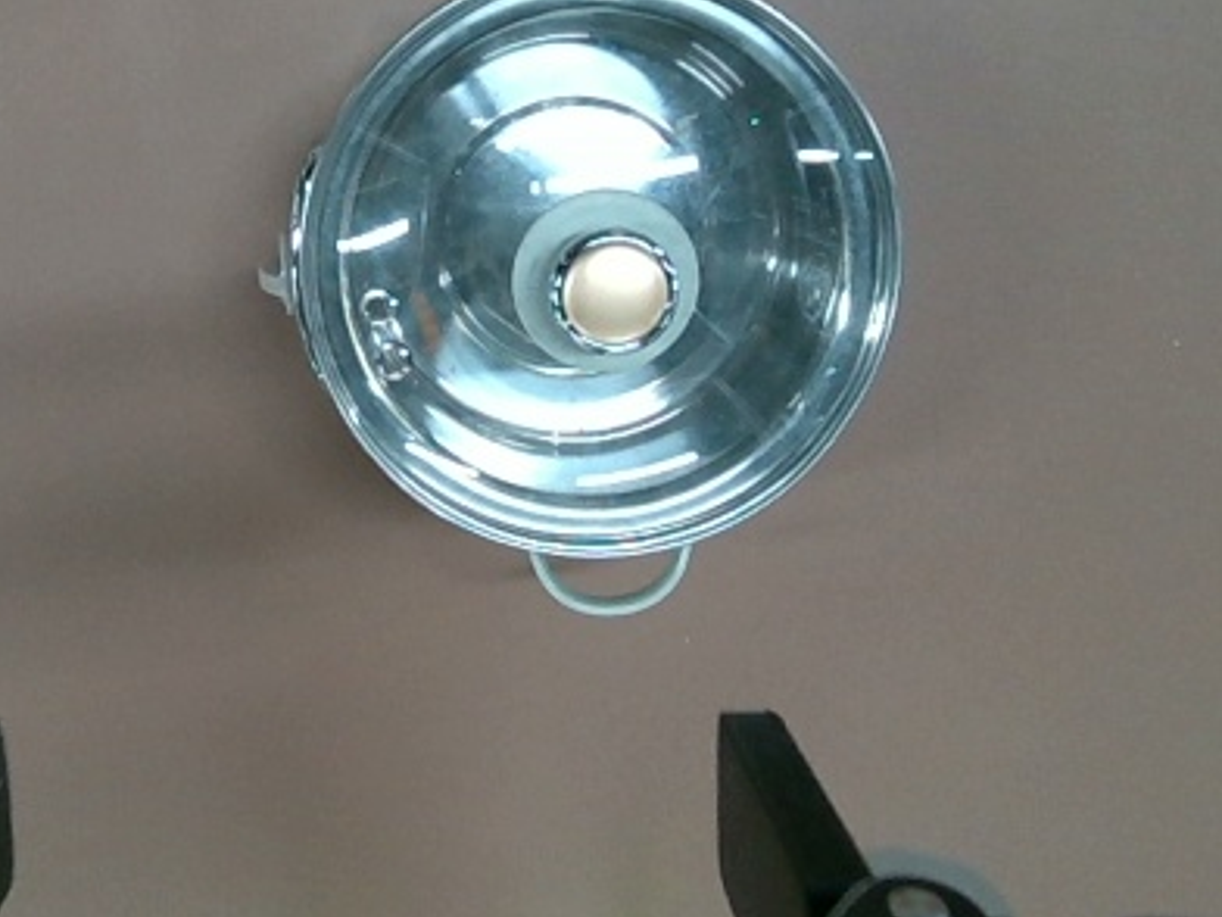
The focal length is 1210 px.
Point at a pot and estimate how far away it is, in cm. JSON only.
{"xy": [609, 288], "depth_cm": 42.9}
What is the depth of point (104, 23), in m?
0.600
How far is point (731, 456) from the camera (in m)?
0.517
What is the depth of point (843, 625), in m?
0.646
